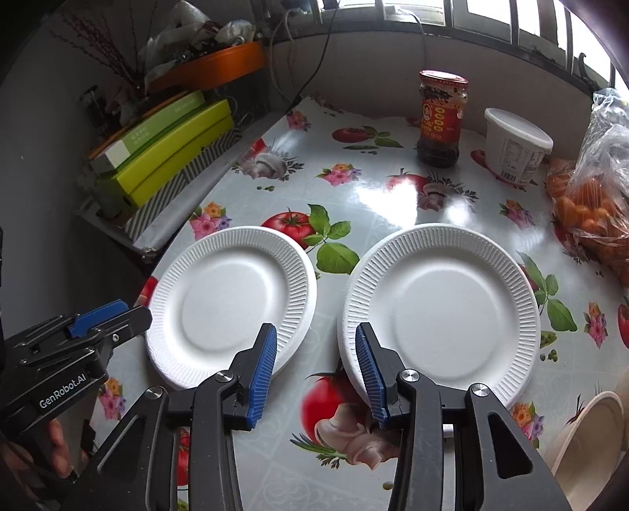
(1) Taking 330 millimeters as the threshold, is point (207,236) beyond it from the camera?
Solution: No
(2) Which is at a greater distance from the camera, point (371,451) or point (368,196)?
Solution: Point (368,196)
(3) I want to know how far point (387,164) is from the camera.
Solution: 309 millimeters
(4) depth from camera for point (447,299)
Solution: 176 millimeters
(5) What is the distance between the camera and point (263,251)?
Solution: 237 millimeters
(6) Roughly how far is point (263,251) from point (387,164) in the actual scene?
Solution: 214 millimeters
